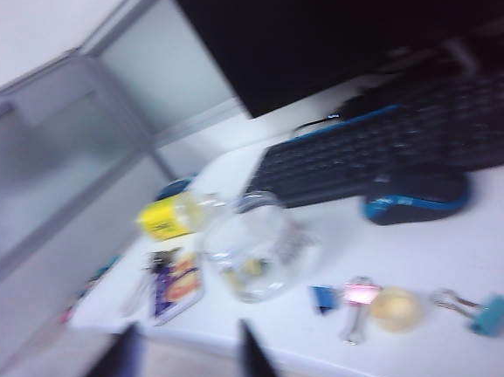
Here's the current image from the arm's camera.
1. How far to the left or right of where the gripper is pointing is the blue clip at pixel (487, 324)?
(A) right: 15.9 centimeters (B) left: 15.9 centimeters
A
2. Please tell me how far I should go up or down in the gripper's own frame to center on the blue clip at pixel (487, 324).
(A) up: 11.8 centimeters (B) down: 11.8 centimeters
B
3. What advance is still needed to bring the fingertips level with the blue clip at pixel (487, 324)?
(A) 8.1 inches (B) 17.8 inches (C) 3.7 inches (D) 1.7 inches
C
